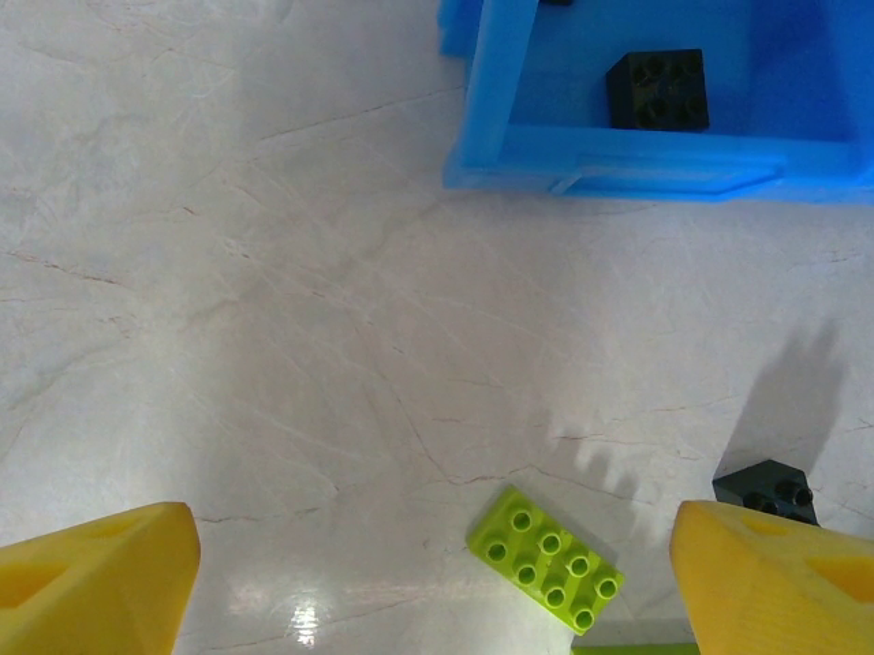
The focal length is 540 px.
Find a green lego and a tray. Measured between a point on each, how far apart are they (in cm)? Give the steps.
Green lego: at (546, 558), depth ~ 22.2 cm
Tray: at (615, 150), depth ~ 17.3 cm
Difference in the image plane ~ 15.4 cm
Depth difference = 22.2 - 17.3 = 4.9 cm
Total distance = sqrt(difference in the image plane**2 + depth difference**2) = sqrt(15.4**2 + 4.9**2) = 16.2 cm
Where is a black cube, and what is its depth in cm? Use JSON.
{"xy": [768, 493], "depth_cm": 22.4}
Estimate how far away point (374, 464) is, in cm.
22.2
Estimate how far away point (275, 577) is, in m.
0.218
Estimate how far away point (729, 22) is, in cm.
23.2
